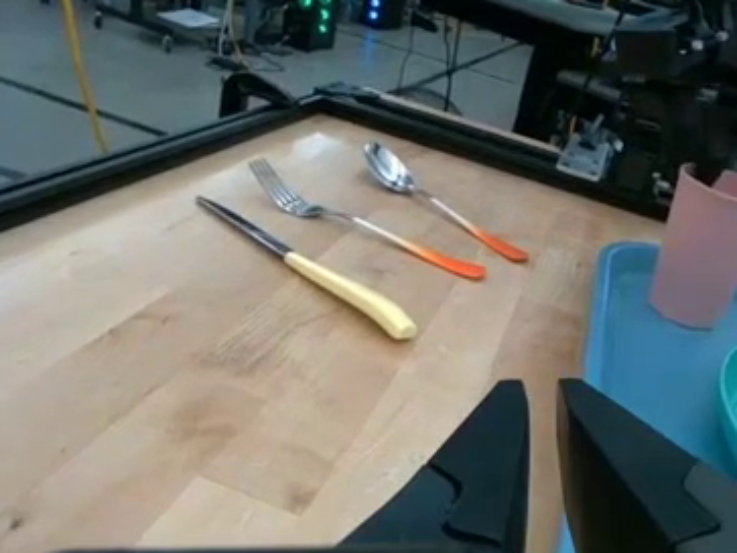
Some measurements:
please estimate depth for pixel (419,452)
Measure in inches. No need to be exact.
I'd say 13 in.
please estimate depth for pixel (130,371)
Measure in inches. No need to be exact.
I'd say 14 in.
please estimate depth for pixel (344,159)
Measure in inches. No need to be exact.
I'd say 27 in.
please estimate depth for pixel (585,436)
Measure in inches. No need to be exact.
I'd say 3 in.
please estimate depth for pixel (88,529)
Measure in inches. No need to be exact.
I'd say 11 in.
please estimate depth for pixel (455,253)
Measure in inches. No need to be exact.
I'd say 21 in.
